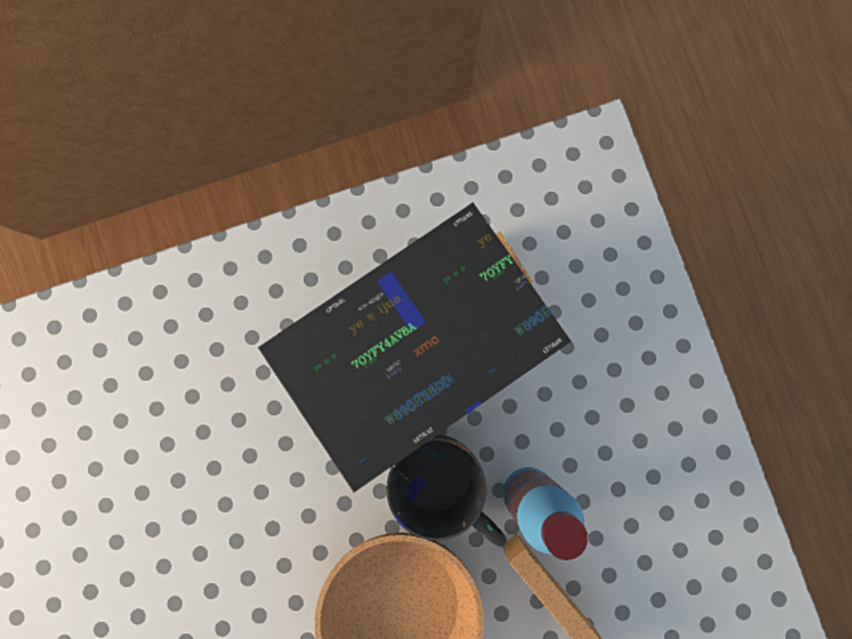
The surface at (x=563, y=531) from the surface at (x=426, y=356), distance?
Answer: 17.3 centimetres
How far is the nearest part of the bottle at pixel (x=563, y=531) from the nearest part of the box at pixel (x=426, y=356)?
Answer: 9.1 centimetres
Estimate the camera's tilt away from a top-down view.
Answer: 5 degrees
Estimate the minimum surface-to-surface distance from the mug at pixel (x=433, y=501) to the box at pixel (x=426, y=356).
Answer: 1.0 centimetres
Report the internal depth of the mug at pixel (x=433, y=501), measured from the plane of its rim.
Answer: 7.2 centimetres
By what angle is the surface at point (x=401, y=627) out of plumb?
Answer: 90 degrees
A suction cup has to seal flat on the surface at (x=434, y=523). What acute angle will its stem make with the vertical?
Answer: 86 degrees
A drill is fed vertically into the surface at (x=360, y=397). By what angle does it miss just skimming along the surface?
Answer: 90 degrees
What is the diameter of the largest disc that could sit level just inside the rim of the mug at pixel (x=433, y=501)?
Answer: 7.8 centimetres
